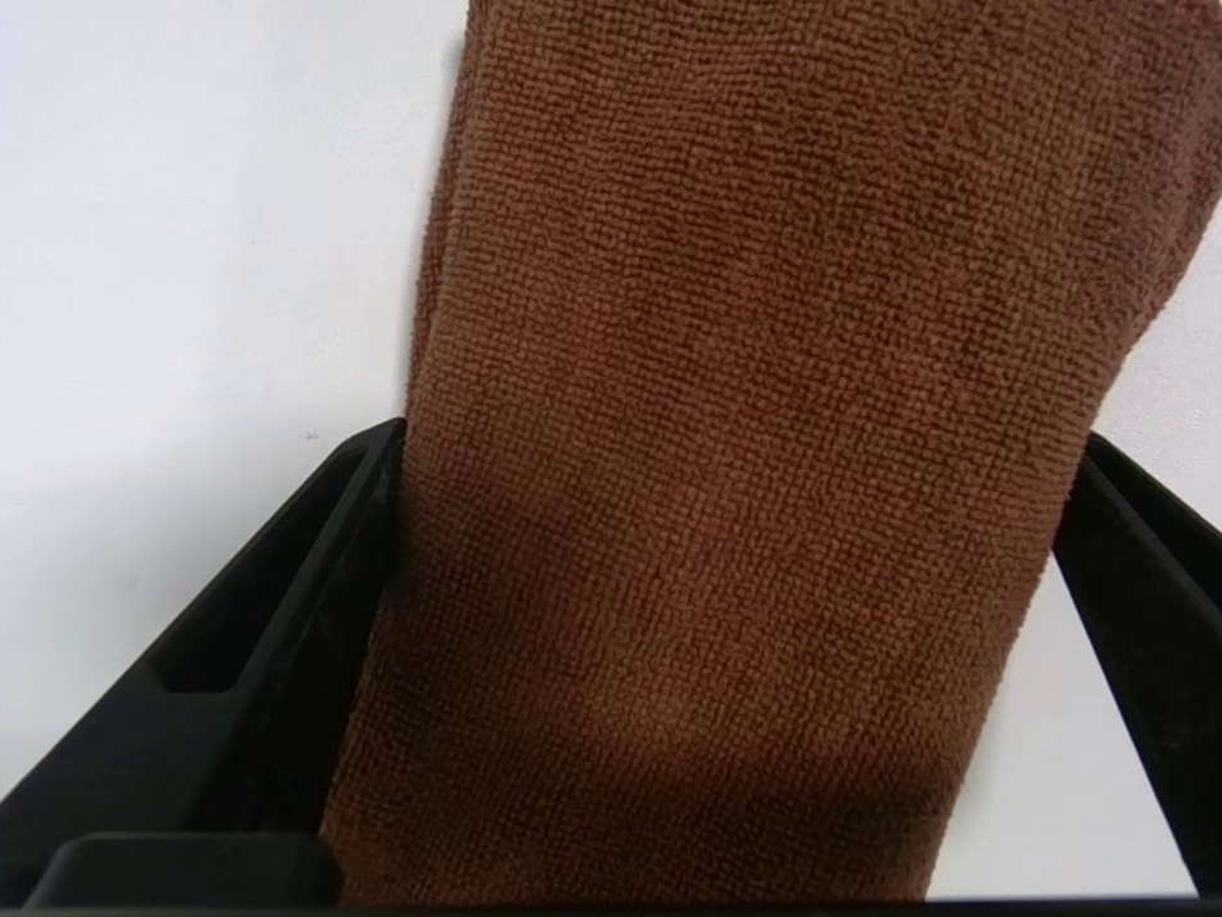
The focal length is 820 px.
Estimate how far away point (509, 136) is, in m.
0.100
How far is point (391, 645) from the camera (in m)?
0.112
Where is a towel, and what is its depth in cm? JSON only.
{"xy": [815, 218], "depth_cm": 8.8}
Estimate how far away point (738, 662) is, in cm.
9.7
